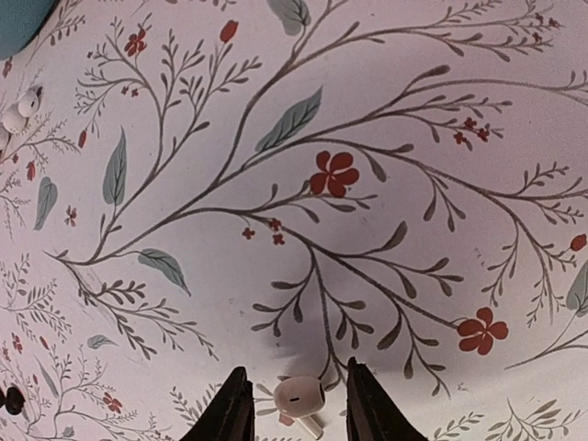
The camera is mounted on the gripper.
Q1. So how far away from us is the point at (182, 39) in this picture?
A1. 0.107 metres

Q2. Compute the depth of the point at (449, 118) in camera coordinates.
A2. 0.089 metres

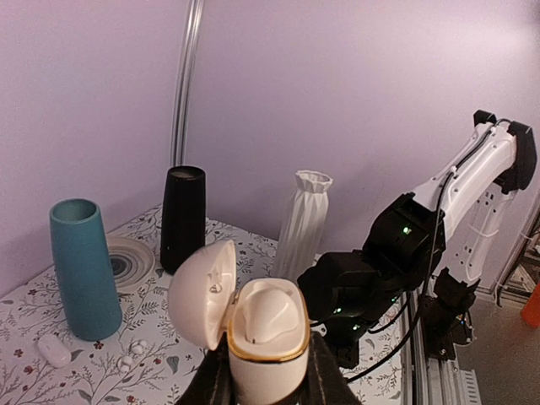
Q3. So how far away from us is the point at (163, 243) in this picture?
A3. 0.542 metres

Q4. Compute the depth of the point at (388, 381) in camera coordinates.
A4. 0.382 metres

